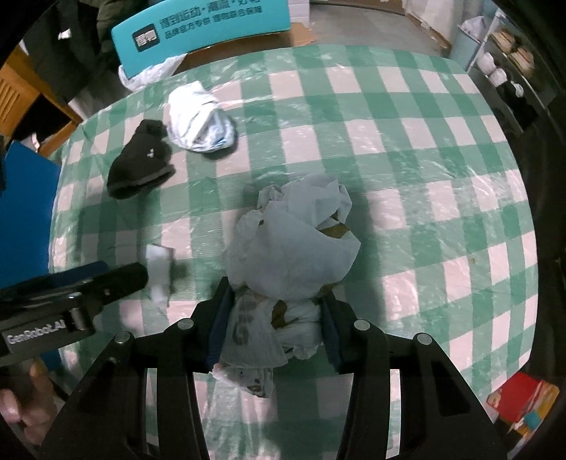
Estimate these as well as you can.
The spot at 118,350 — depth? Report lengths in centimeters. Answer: The z-distance from the camera to the spot at 118,350 is 5 cm.
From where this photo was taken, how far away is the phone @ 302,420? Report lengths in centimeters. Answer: I'd need a view that shows the phone, and this one doesn't.
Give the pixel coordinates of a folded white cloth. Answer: 201,120
